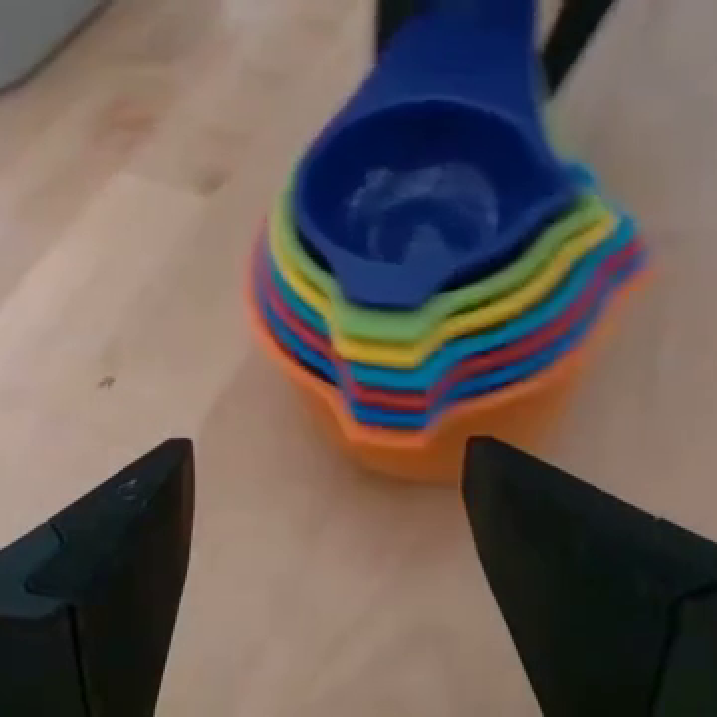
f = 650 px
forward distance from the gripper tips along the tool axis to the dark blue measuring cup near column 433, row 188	2 inches
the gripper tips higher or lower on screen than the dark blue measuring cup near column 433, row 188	lower
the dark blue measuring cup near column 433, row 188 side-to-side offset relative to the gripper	1 inch to the right
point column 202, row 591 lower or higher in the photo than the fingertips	lower
